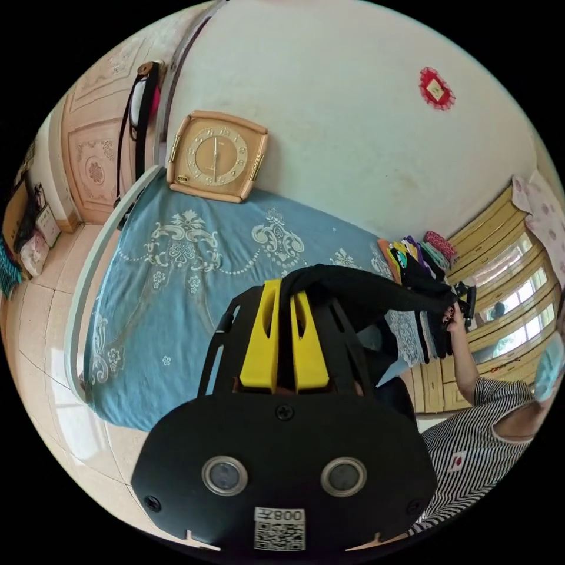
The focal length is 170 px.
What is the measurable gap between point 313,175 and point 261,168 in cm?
24.6

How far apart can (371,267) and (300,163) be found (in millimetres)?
622

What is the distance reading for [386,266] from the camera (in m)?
0.910

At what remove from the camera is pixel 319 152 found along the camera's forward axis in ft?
1.871

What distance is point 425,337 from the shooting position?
2.241 feet

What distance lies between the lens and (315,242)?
2.239ft

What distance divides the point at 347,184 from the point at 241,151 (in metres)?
0.539

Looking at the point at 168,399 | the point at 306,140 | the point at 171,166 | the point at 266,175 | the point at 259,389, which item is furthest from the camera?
the point at 266,175

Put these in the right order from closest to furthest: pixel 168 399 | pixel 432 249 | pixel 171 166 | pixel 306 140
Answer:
pixel 168 399
pixel 171 166
pixel 306 140
pixel 432 249

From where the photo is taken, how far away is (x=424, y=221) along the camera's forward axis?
930mm

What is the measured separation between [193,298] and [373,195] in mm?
986

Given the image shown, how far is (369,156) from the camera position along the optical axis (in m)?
0.571

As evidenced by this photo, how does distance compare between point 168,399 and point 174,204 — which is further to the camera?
point 174,204

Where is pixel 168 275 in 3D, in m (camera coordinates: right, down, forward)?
(-0.302, -0.032, 0.366)

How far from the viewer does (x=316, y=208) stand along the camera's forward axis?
85.1 centimetres

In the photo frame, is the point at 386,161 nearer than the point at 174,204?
No

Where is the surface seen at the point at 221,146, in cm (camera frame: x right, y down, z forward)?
(-22.9, -50.5, 44.1)

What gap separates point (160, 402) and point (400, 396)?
789 mm

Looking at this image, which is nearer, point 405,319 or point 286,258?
point 286,258

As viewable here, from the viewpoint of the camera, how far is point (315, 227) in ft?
2.406

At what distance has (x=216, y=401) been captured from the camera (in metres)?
0.048

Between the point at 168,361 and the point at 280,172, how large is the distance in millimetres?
807

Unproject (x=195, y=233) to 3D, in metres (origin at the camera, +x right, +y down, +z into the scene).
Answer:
(-0.277, -0.166, 0.455)
